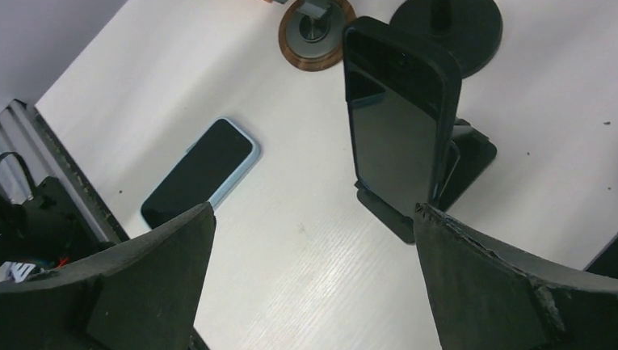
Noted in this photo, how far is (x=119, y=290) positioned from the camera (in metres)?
0.079

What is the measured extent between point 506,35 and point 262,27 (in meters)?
0.279

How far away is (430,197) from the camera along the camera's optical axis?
228 mm

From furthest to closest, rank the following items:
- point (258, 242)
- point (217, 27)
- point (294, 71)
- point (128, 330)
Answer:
point (217, 27)
point (294, 71)
point (258, 242)
point (128, 330)

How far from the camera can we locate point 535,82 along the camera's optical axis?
1.004 feet

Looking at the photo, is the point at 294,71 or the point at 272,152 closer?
the point at 272,152

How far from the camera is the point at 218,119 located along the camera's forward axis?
405 millimetres

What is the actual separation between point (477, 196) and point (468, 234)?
213 mm

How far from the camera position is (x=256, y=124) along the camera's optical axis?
0.398 m

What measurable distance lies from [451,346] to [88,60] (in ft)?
2.095

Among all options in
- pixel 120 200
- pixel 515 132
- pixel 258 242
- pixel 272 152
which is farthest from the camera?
pixel 120 200

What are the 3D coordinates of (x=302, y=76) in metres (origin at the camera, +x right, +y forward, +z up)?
(-0.007, 0.398, 0.113)

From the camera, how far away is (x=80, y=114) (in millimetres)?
515

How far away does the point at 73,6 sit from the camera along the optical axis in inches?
22.59

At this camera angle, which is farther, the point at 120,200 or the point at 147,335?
the point at 120,200

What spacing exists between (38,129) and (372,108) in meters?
0.557

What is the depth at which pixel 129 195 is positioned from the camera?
430mm

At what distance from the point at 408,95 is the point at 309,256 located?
0.638 feet

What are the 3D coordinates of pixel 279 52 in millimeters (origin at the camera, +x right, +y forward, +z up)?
(-36, 421, 148)

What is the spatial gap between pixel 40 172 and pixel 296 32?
41.2 cm

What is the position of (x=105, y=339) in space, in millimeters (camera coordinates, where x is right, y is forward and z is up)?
(-43, 74, -34)

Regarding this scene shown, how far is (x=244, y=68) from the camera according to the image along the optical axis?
43.3 cm

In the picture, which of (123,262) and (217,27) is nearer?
(123,262)
